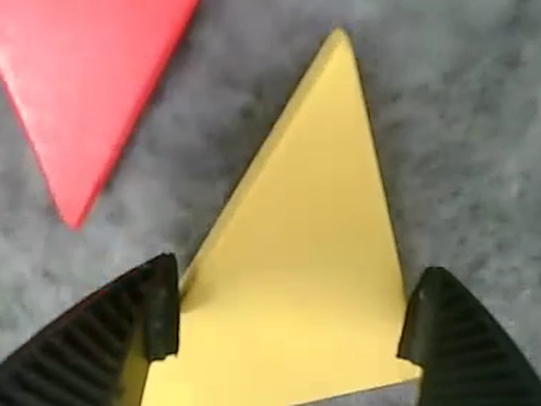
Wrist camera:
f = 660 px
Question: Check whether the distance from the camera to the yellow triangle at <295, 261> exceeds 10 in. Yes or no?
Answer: no

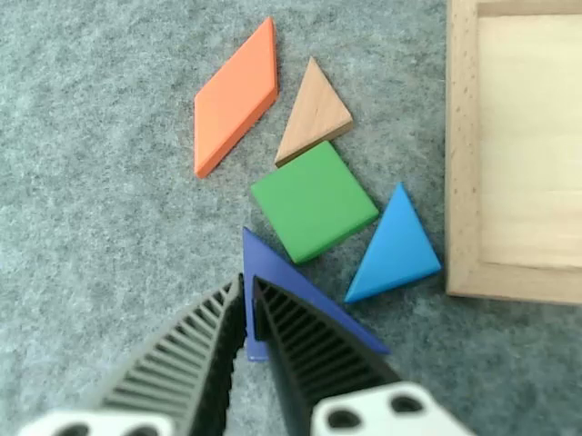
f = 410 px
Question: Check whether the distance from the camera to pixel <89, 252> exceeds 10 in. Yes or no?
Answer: no

